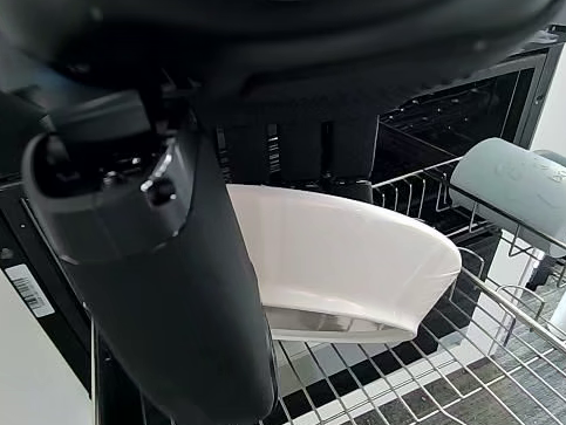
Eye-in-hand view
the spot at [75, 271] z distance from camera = 0.056 m
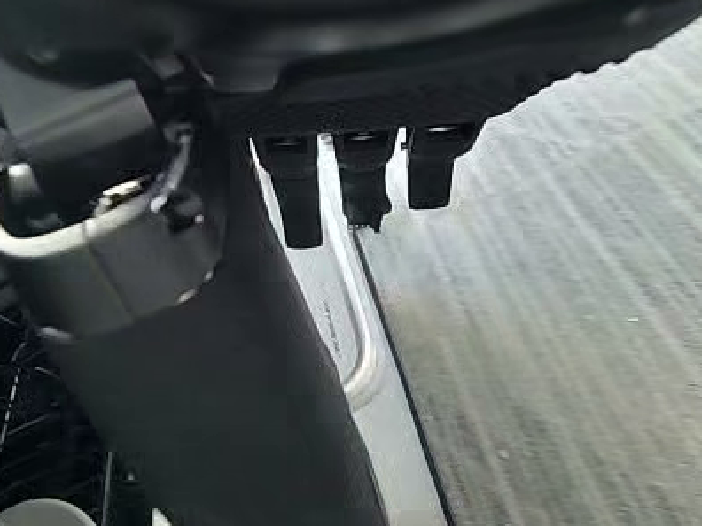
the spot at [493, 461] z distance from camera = 0.676 m
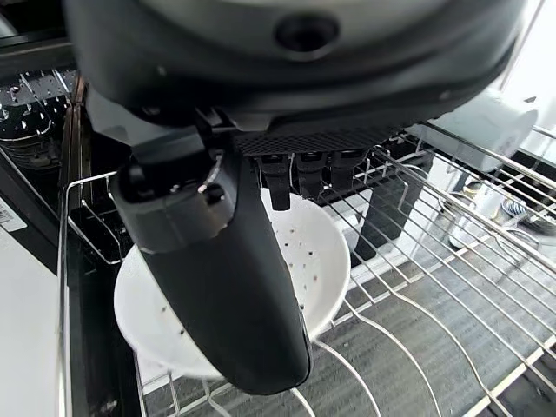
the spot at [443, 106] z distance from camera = 0.052 m
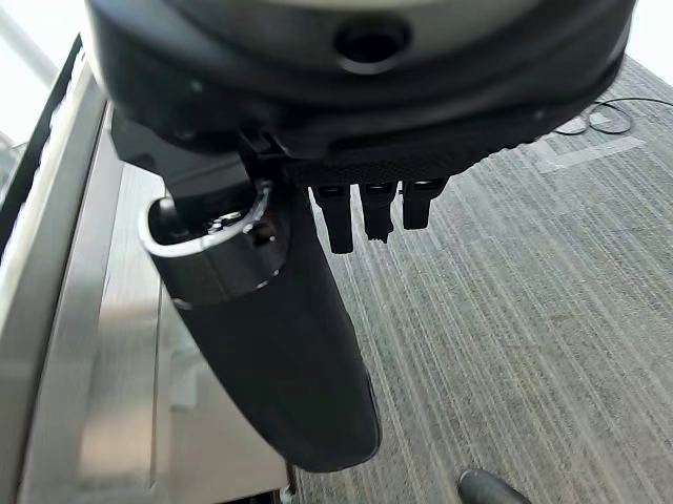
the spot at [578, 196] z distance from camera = 0.759 m
